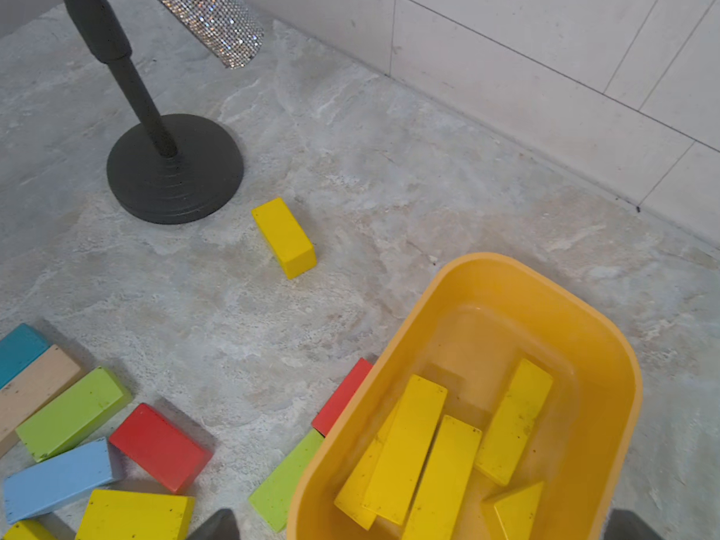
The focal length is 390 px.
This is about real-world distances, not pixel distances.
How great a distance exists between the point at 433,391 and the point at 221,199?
0.260 meters

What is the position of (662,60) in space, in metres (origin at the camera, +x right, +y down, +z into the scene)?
(0.261, -0.168, 0.315)

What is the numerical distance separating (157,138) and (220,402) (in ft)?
0.743

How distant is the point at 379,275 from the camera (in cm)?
36.7

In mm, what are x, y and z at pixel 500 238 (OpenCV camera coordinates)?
(143, -28, 380)

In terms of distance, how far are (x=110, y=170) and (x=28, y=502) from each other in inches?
10.20

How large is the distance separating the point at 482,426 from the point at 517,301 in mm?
99

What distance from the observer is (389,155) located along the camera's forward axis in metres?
0.434

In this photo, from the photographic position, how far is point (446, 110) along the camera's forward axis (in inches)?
18.27

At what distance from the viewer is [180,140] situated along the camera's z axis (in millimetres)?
424

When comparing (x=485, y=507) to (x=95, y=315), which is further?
(x=95, y=315)

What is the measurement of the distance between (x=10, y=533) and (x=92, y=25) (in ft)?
1.006

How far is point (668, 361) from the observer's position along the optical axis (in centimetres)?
31.2

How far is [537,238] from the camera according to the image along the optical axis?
14.89 inches

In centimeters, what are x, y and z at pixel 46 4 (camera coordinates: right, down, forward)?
(-35.7, -28.7, 55.1)

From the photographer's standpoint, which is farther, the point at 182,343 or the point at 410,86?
the point at 410,86

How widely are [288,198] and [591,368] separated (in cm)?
31.4

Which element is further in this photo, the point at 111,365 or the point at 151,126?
the point at 151,126

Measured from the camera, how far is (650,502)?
10.34 inches

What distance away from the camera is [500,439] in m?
0.275

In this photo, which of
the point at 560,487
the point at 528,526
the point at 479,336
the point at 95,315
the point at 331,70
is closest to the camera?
the point at 528,526

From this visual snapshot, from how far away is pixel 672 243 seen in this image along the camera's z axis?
0.368 metres

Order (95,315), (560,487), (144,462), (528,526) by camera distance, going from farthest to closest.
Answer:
(95,315), (144,462), (560,487), (528,526)
